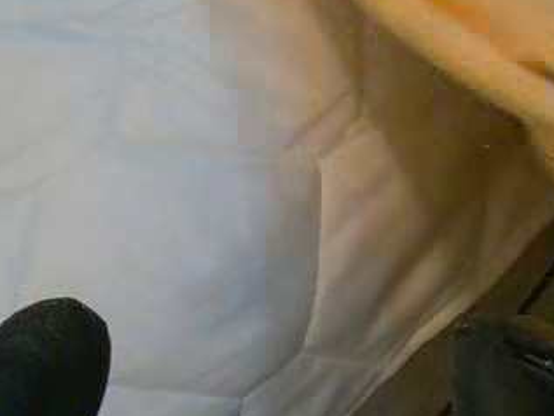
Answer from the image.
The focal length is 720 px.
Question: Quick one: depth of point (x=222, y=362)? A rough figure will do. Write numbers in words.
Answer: twenty-seven centimetres

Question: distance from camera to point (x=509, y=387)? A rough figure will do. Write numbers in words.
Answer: nine centimetres

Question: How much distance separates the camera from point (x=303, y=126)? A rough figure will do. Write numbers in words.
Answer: thirty-one centimetres

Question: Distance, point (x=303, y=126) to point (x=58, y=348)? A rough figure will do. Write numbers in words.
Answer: twenty-four centimetres

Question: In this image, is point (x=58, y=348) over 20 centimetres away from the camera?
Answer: nope

